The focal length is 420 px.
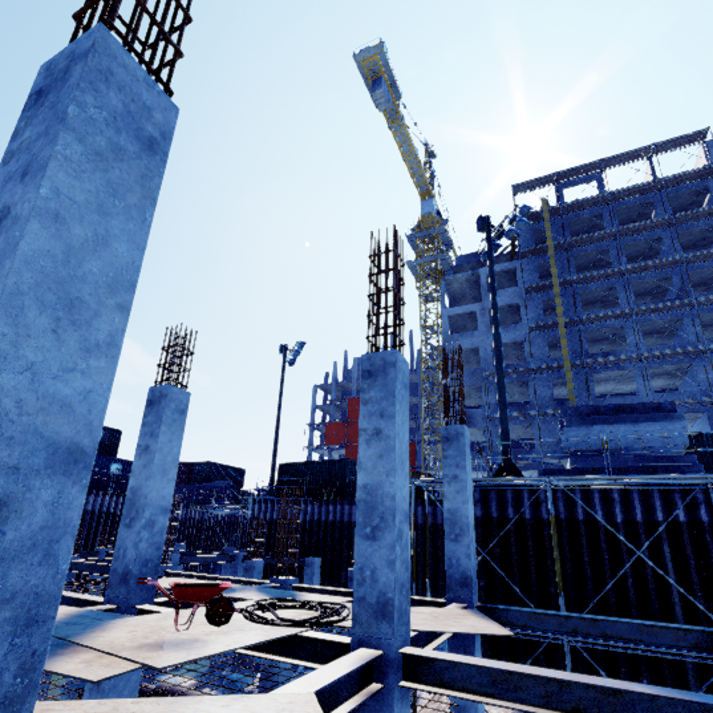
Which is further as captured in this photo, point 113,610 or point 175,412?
point 175,412

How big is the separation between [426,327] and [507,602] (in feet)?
153

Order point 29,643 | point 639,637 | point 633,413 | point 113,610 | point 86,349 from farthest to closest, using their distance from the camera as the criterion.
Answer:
1. point 633,413
2. point 639,637
3. point 113,610
4. point 86,349
5. point 29,643

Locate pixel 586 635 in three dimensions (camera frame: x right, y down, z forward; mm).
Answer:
(4683, 5713, 8394)

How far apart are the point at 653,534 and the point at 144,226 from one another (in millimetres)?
14724

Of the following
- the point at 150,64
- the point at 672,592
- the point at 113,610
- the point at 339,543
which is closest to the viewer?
the point at 150,64

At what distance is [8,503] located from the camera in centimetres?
176

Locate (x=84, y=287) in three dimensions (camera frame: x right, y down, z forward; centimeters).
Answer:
(-143, -35, 224)

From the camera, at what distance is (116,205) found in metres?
2.50

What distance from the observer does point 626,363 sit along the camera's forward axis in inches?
1400

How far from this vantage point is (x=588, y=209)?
138ft

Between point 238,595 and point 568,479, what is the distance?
970cm

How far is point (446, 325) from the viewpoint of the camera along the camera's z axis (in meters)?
44.0

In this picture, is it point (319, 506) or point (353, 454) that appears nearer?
point (319, 506)

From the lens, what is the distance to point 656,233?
38.6 metres

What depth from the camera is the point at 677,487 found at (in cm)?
1192

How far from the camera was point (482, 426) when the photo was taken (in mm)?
38518

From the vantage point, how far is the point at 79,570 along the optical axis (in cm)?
1512

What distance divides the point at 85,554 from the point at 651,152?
53.9m

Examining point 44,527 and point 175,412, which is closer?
point 44,527

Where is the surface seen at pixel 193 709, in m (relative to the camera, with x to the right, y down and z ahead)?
(-1.28, 2.78, 3.14)

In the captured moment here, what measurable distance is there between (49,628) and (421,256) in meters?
63.4

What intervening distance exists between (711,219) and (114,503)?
2026 inches
